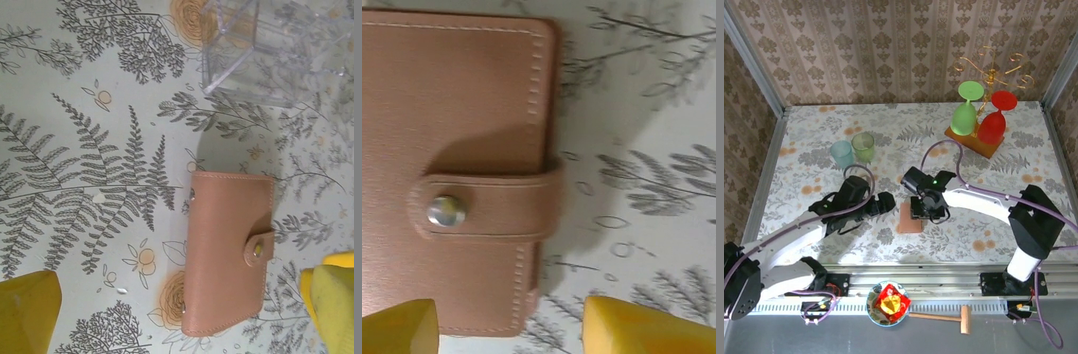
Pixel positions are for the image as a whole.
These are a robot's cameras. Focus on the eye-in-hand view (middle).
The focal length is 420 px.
Input: What's the left-right and up-down distance between where the gripper is pointing and the metal snap at pixel (445, 213)? Tell me briefly.
Output: Move the gripper 1.8cm to the left and 0.9cm up.
Input: Which way and how far, horizontally and vertically, to line the fingers up with the card holder at pixel (424, 119)? Tell me briefly.
Output: I'd say 2.3cm to the left and 3.4cm up.
Input: What's the depth of the card holder at pixel (424, 119) in this frame? Tell me briefly.
Output: Roughly 11.3cm.
